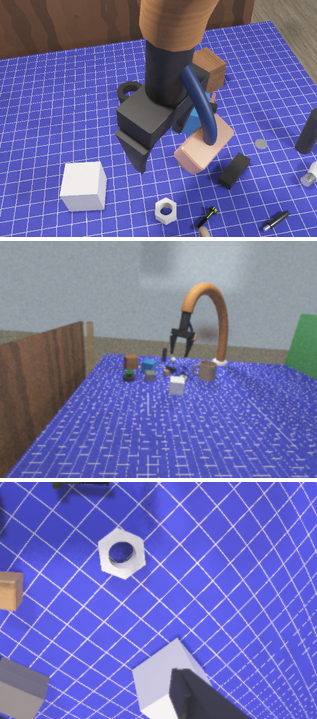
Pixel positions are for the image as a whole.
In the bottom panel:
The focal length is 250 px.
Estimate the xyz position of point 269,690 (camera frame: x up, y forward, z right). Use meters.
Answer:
(-0.117, 0.306, 0.157)

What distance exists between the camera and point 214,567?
214mm

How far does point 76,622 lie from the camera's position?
204mm

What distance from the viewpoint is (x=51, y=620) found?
0.197 meters

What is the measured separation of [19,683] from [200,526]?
207 mm

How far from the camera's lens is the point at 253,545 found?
0.706 ft

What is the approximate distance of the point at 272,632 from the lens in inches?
10.32

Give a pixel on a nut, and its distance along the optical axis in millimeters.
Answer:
[131, 562], 184 millimeters

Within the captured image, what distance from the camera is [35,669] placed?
212mm

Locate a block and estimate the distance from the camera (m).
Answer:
(4, 591), 0.154 m

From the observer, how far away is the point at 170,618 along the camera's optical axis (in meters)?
0.224

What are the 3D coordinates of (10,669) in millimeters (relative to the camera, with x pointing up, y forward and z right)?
(-63, 190, -134)

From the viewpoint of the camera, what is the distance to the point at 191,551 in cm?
20.4
